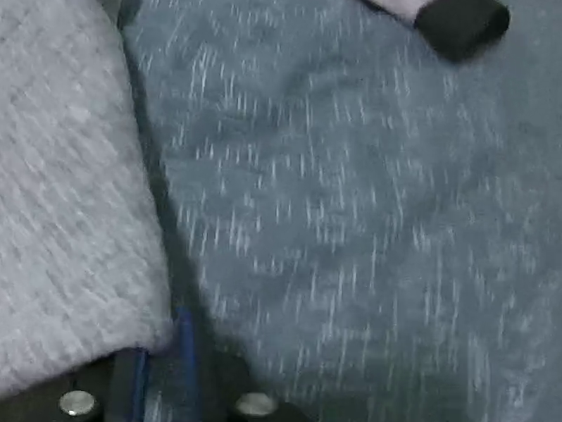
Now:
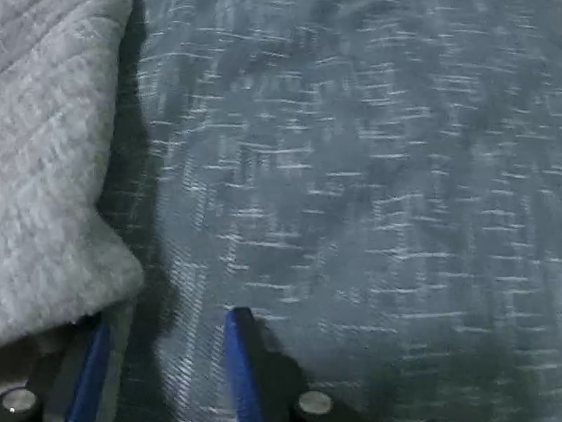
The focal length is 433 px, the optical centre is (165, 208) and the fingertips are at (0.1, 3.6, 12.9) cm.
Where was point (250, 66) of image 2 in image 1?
[215, 135]
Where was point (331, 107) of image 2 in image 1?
[284, 186]
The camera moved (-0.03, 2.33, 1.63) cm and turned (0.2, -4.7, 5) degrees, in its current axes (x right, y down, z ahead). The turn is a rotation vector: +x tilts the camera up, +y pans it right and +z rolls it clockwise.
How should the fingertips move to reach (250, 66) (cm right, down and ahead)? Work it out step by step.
Match in image 1: (215, 135)
Lens distortion: too large to triangulate
Estimated depth ≈ 16.2 cm
Right of the camera ≈ 3.3 cm
Down from the camera ≈ -5.6 cm
From the fingertips = (right, down, depth) - fingertips = (3.3, -5.6, 16.2) - (0.1, 3.6, 12.9) = (3.2, -9.2, 3.3) cm
Between the fingers? no
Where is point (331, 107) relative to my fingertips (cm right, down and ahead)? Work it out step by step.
Match in image 1: (284, 186)
Lens distortion: too large to triangulate
Estimated depth ≈ 14.6 cm
Right of the camera ≈ 6.0 cm
Down from the camera ≈ -3.7 cm
From the fingertips = (right, down, depth) - fingertips = (6.0, -3.7, 14.6) - (0.1, 3.6, 12.9) = (5.9, -7.3, 1.7) cm
Between the fingers? no
